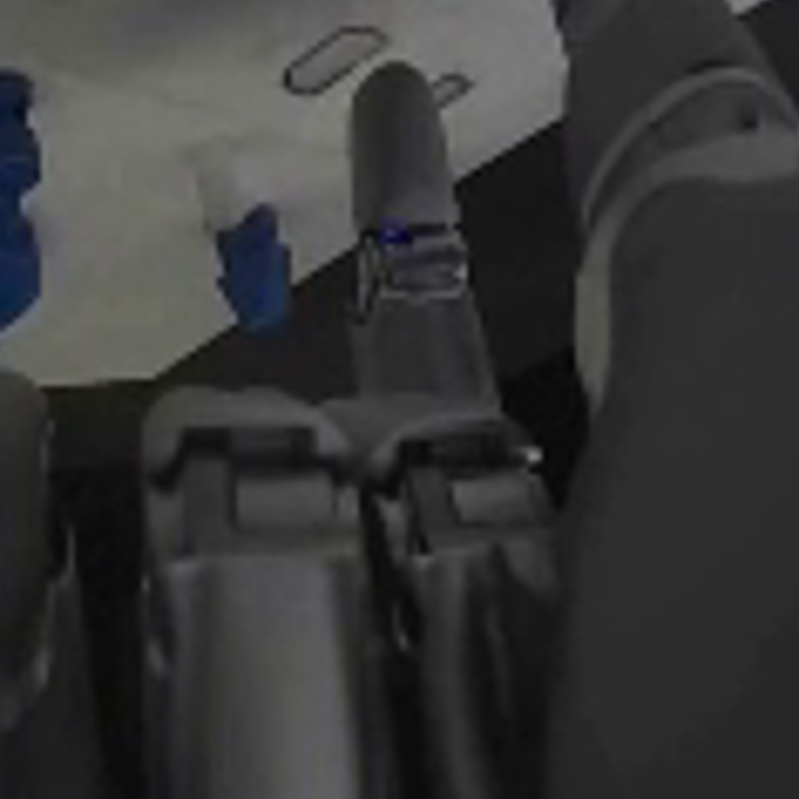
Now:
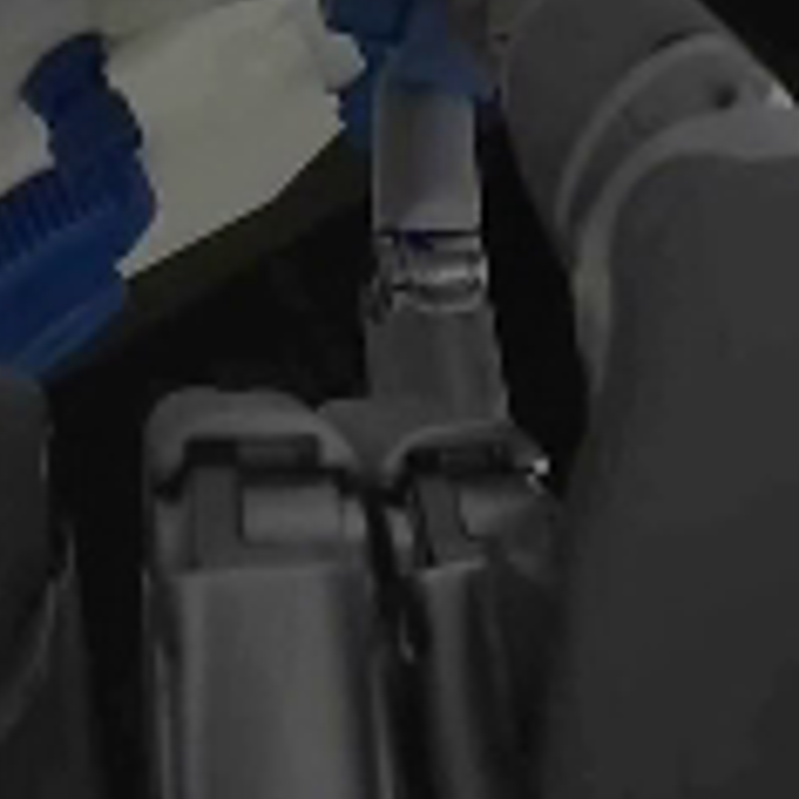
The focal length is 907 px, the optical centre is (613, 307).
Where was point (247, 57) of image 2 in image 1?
[146, 181]
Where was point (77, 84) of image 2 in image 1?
[2, 109]
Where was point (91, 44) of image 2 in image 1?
[21, 84]
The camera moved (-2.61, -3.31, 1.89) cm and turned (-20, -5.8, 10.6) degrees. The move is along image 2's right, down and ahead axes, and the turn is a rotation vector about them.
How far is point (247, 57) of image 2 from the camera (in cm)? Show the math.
Match in image 1: (146, 181)
Lens distortion: too large to triangulate
Estimated depth ≈ 17.7 cm
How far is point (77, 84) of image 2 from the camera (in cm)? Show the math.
Match in image 1: (2, 109)
Lens distortion: too large to triangulate
Estimated depth ≈ 12.3 cm
